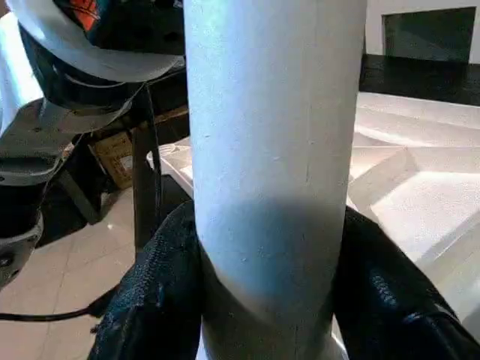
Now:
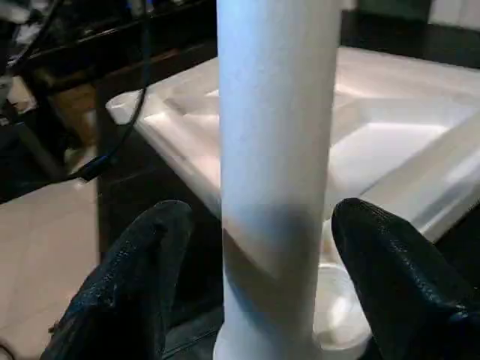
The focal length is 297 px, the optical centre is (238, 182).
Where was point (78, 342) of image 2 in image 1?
on the gripper
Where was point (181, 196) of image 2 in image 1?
hidden
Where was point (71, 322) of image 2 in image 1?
on the gripper
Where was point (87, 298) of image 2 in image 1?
on the gripper
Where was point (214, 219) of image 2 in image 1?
hidden
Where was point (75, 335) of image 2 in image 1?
on the gripper
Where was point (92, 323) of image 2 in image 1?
on the gripper
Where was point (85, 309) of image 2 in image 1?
on the gripper
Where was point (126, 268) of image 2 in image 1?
on the gripper
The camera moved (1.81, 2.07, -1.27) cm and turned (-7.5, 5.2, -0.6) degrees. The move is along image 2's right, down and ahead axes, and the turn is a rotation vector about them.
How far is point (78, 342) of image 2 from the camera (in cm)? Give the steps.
Match in image 1: it moves with the camera, so can't triangulate
Depth by eye: about 5.1 cm
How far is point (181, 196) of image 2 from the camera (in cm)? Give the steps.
Match in image 1: hidden, so can't triangulate
Depth by eye: about 34.2 cm
